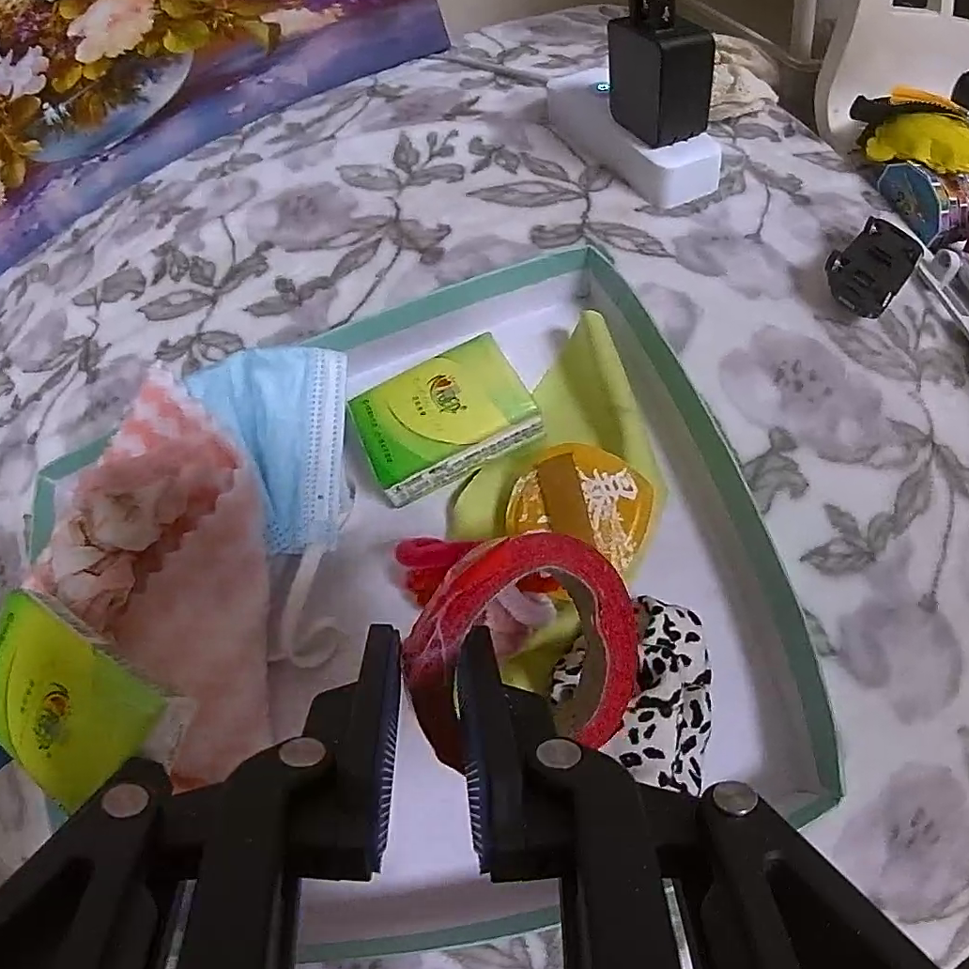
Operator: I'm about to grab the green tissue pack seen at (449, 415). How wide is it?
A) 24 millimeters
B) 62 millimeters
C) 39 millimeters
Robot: B
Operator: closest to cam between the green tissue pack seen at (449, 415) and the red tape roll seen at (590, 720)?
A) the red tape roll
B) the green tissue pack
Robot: A
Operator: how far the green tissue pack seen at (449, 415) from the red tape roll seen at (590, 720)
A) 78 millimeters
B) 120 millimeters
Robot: B
